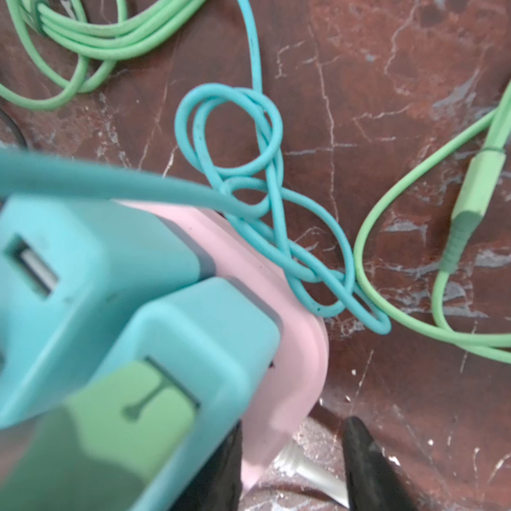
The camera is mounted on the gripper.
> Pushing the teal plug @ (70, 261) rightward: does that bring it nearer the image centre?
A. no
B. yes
B.
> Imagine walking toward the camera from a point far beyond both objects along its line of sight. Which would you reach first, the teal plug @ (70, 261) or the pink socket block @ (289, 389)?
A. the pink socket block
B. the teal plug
A.
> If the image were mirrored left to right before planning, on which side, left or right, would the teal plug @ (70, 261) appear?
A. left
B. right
B.
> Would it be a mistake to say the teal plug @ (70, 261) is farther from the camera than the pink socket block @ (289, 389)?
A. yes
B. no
A.
